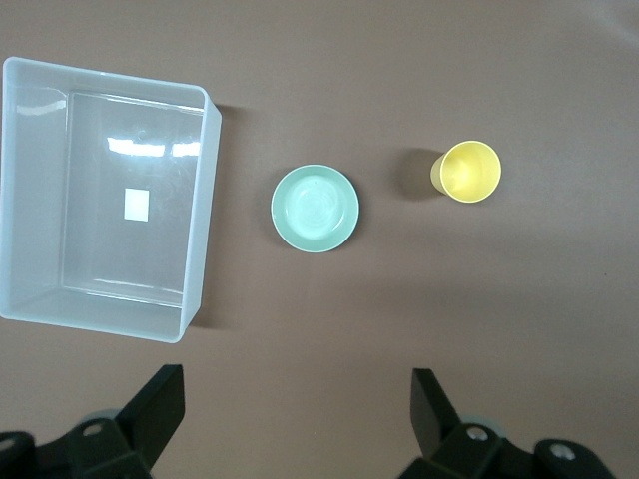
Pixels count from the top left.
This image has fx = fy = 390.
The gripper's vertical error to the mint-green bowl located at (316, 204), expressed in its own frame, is 85 mm up.
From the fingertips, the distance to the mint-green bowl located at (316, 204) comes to 422 mm.
